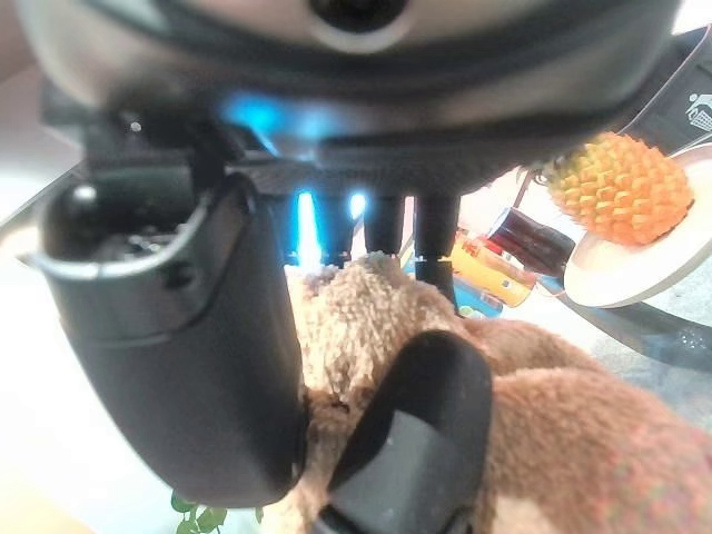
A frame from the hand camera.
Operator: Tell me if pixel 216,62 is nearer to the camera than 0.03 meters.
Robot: No.
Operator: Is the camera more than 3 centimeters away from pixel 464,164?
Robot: Yes.
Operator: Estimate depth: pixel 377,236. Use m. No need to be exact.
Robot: 0.14 meters.
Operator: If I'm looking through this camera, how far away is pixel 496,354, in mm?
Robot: 87 millimeters.
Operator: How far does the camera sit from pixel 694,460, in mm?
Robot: 61 millimeters.
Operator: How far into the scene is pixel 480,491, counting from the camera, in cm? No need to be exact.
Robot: 6 centimeters.
